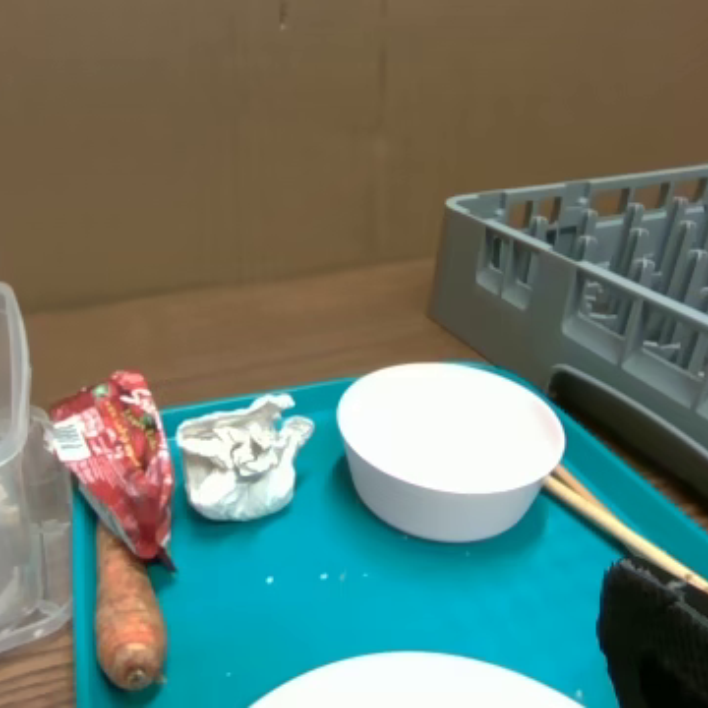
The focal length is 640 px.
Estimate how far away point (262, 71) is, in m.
0.564
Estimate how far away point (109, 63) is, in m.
0.522
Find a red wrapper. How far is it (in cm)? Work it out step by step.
Position in the image: (111, 445)
Edges: (85, 493), (169, 459)
Span in pixels = sqrt((169 - 85)^2 + (493 - 459)^2) = 91 px
Real span ≈ 4.7 cm
Depth = focal length * real span / span in pixels = 640 * 4.7 / 91 = 33.1 cm
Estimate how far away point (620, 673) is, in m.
0.090
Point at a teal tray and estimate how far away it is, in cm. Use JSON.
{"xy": [303, 589], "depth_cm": 30.5}
